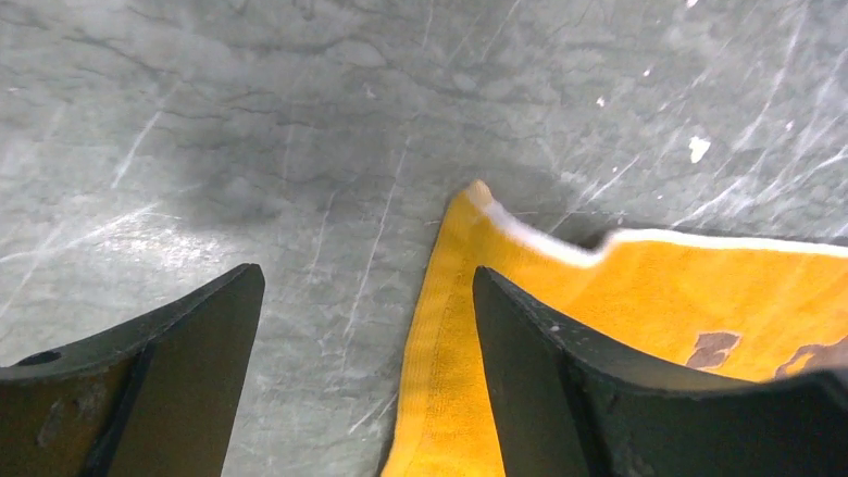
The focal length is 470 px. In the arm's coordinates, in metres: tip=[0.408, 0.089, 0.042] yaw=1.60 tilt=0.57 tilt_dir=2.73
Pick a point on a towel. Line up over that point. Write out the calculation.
Towel: at (727, 305)
Spot straight below the gripper: (344, 228)
Error right in the picture: about 0.219 m
Error up in the picture: about -0.070 m
Picture right, in the arm's axes = (cos(yaw), sin(yaw)) = (cos(1.60), sin(1.60)) = (-0.029, 1.000)
Picture up, in the arm's axes = (-sin(yaw), cos(yaw)) = (-1.000, -0.029)
Move = error right * picture right + error up * picture up = 0.219 * (-0.029, 1.000) + (-0.070) * (-1.000, -0.029) = (0.064, 0.221) m
Goal = tip + move = (0.408, 0.089) + (0.064, 0.221) = (0.472, 0.310) m
Length of the move = sqrt(0.064^2 + 0.221^2) = 0.230 m
Lined up before moving (within 0.02 m)? 0.230 >= 0.02, so no
